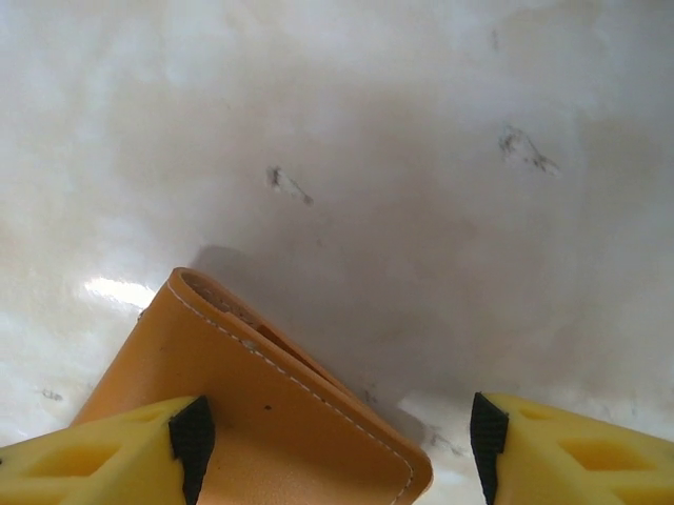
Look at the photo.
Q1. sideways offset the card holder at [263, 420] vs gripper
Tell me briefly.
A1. Roughly 1.6 cm left.

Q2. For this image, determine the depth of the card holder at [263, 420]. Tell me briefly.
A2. About 8.6 cm.

